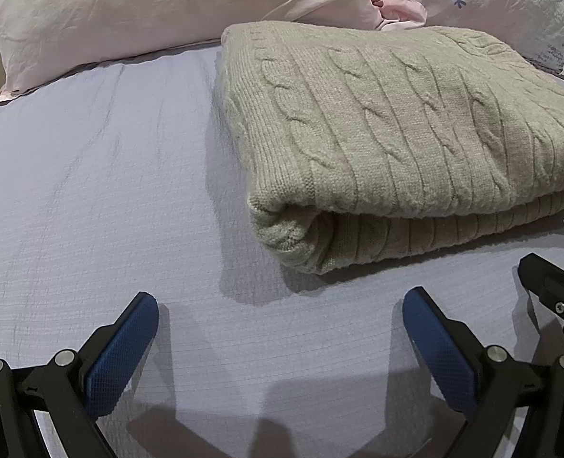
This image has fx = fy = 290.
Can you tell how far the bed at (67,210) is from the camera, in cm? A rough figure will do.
14 cm.

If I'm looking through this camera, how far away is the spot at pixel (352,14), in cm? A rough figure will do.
26 cm.

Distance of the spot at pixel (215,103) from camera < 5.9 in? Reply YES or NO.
NO.

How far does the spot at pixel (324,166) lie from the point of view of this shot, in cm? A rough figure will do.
9 cm.

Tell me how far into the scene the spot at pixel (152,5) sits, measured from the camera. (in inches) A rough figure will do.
8 in.

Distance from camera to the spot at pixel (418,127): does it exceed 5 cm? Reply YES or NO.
YES.

